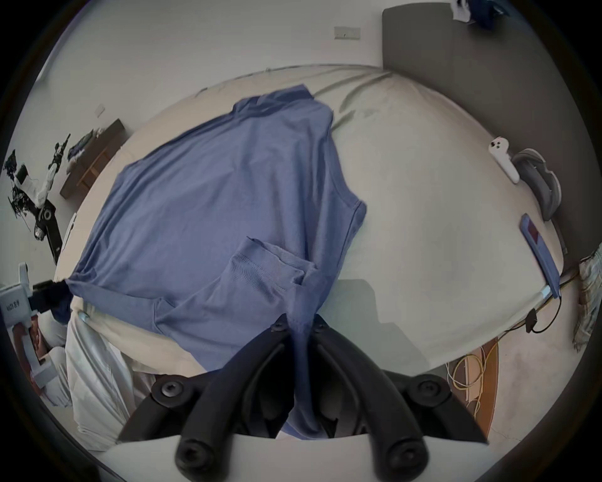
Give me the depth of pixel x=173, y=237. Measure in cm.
approximately 20cm
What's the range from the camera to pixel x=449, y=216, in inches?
approximately 7in
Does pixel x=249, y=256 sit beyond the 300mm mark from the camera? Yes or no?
no
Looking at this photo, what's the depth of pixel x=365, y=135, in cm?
approximately 26cm
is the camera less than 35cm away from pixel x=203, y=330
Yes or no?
yes
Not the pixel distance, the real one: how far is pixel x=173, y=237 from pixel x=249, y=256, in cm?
approximately 13cm
